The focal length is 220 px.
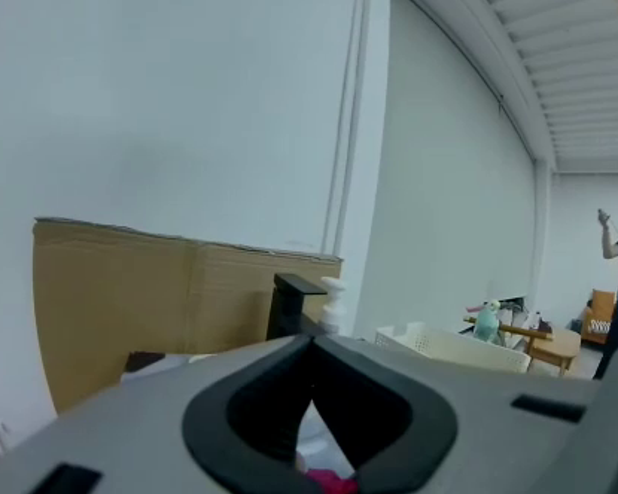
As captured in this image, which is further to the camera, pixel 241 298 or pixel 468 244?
pixel 468 244

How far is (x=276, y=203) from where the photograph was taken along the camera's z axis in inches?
18.23

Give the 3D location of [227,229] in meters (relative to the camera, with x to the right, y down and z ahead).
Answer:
(-0.159, -0.032, 0.420)

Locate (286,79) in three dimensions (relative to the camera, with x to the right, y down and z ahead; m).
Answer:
(-0.053, -0.384, 0.434)

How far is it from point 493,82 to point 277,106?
237.2 cm

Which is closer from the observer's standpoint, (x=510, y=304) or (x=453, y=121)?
(x=453, y=121)

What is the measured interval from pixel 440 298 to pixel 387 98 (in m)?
1.095

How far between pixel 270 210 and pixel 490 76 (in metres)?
2.428

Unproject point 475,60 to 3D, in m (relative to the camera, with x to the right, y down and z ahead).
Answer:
(1.386, -1.517, 1.221)

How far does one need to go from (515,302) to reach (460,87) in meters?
2.165

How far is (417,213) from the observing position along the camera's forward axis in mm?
982

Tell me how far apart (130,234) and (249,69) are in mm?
410

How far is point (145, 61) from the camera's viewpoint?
0.953 feet

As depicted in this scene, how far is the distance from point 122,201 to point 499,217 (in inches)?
93.18

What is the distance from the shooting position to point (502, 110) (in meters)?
1.593

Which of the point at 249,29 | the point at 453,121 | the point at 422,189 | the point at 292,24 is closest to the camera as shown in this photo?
the point at 249,29

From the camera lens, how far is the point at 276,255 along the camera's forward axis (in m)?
0.442

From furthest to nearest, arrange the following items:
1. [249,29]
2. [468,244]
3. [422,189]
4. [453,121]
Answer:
[468,244]
[453,121]
[422,189]
[249,29]

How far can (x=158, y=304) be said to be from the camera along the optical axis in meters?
0.349

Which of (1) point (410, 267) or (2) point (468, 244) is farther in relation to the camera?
(2) point (468, 244)

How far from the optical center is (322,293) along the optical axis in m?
0.318

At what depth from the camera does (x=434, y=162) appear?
101.6 cm

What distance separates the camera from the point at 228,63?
0.368m
